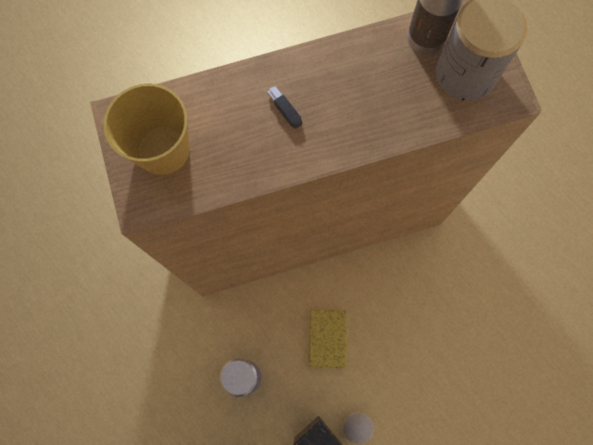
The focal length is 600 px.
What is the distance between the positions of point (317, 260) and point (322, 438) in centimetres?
35.0

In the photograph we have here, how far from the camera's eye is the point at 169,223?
0.69 m

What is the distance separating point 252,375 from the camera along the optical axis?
1.06 meters

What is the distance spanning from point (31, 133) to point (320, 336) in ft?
2.50

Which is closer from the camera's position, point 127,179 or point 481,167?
point 127,179

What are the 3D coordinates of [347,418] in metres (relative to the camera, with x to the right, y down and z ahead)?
(0.096, 0.365, 1.116)

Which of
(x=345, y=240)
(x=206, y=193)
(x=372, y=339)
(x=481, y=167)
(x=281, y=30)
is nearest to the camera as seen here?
(x=206, y=193)

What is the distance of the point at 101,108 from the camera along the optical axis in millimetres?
728

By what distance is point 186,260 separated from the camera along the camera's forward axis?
890 millimetres

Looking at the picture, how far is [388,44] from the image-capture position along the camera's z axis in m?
0.74

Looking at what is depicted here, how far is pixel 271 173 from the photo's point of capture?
70.4 centimetres

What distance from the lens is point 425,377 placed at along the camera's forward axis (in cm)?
116.9

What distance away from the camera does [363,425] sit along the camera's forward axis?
109.6cm

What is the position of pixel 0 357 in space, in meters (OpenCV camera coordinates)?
(-0.587, 0.267, 1.190)

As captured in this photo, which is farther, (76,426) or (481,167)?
(76,426)

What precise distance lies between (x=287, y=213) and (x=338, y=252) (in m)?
0.41

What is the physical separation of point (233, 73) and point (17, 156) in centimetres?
76.8
